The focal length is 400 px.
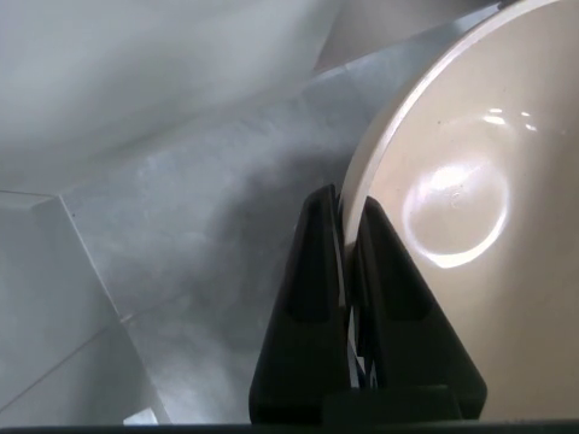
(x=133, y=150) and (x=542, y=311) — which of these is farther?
(x=133, y=150)

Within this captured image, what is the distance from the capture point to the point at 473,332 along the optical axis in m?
0.182

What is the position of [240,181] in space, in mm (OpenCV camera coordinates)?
(-84, -62, 692)

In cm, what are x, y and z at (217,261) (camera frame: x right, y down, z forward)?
(-12.5, 7.8, 69.8)

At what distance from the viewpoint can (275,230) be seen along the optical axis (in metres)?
0.710

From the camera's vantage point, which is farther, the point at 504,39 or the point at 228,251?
the point at 228,251

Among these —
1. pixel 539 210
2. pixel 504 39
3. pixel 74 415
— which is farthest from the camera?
pixel 74 415

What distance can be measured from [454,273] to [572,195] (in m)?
0.069

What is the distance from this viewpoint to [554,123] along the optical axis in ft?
0.576

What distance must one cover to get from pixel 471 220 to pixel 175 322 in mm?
608

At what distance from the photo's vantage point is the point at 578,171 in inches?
7.11

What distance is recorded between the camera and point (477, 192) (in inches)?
7.62

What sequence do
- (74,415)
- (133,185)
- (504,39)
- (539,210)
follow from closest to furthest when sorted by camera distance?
(504,39) < (539,210) < (74,415) < (133,185)

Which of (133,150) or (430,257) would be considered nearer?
(430,257)

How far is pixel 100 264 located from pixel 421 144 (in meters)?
0.626

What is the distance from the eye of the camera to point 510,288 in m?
0.191

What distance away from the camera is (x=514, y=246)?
19.6 centimetres

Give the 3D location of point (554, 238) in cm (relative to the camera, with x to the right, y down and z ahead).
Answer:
(13.5, 1.1, 18.9)

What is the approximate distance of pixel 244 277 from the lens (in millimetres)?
707

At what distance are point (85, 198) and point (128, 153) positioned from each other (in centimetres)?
12.2

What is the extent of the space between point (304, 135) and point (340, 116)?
0.077 meters

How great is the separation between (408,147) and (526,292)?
9.7 centimetres

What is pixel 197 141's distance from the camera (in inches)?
26.51
